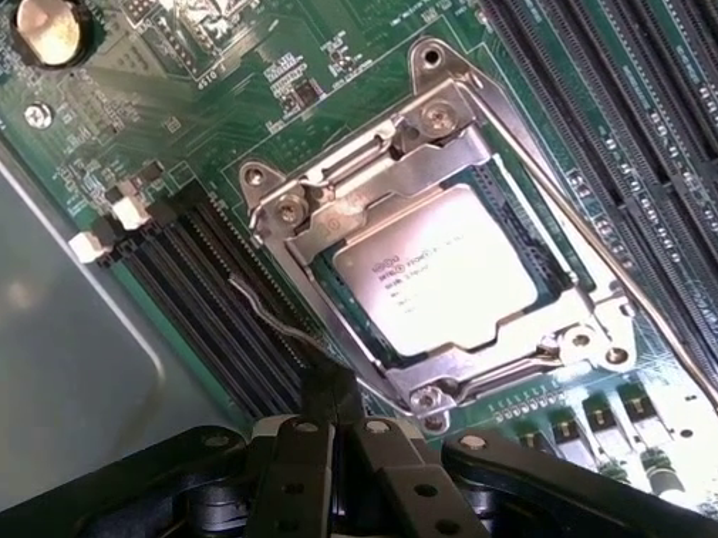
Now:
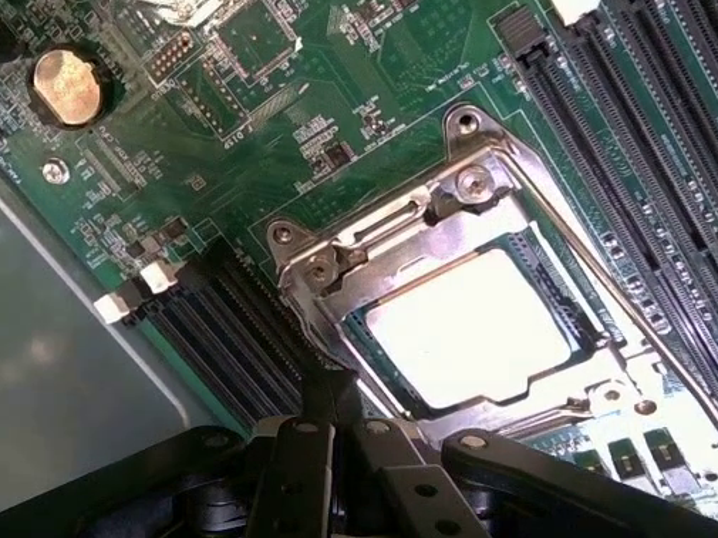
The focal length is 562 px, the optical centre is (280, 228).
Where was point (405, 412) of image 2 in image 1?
[376, 361]
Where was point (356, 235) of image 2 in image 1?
[323, 172]
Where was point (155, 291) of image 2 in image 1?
[127, 227]
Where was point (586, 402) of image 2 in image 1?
[556, 350]
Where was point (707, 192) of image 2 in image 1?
[670, 126]
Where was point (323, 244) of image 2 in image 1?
[292, 183]
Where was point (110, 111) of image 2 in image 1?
[89, 52]
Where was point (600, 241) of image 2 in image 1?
[566, 178]
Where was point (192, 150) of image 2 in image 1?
[168, 91]
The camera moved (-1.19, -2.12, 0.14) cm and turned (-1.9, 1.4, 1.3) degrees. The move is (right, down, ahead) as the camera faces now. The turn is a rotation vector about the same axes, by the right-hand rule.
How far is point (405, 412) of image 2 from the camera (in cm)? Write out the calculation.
Same point in image 1: (376, 361)
Lens distortion: small
Corrected for the turn = (376, 361) rotated by (1.9, -1.4, -1.3) degrees = (364, 339)
Parallax in y = 339 - 412 = -73 px
Pixels from centre = 339 - 228 = 111 px
Depth = (focal length · move down - pixels from centre · move ahead) / parallax = (562 · (-2.12) - 111 · 0.14) / (-73) = (-1191.44 - 15.54) / (-73) = -1206.98 / (-73) = 16.5 cm
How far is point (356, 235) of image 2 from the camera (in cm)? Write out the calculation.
Same point in image 1: (323, 172)
Lens distortion: small
Corrected for the turn = (323, 172) rotated by (1.9, -1.4, -1.3) degrees = (308, 152)
Parallax in y = 152 - 235 = -83 px
Pixels from centre = 152 - 228 = -76 px
Depth = (focal length · move down - pixels from centre · move ahead) / parallax = (562 · (-2.12) - (-76) · 0.14) / (-83) = (-1191.44 - (-10.64)) / (-83) = -1180.8 / (-83) = 14.2 cm
